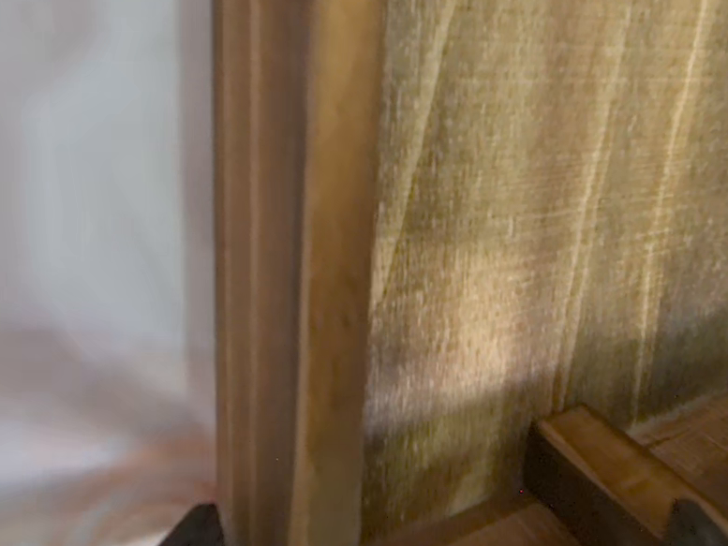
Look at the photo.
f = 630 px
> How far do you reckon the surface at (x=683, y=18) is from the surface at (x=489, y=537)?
4.2 in
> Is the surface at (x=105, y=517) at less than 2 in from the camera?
nope
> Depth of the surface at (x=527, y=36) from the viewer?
4.1 in
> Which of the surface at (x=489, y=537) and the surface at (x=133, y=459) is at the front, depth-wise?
the surface at (x=133, y=459)
